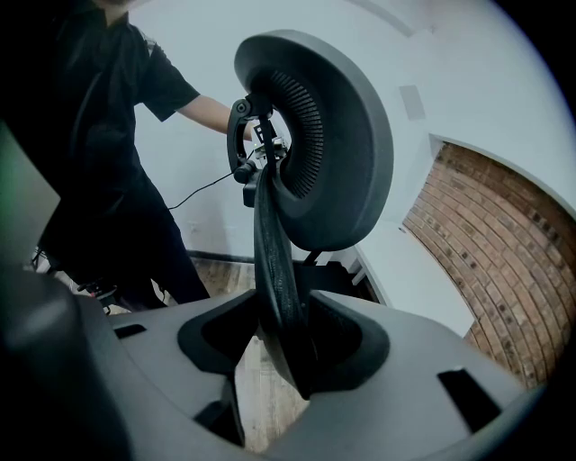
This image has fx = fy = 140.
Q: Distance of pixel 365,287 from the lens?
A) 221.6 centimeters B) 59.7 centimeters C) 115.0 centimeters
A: C
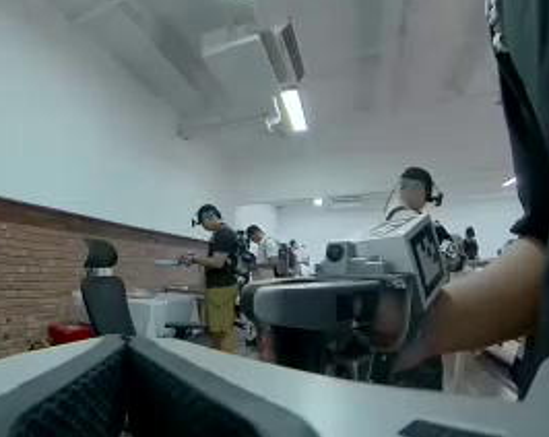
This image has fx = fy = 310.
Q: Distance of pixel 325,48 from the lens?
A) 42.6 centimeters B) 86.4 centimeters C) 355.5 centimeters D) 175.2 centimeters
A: C
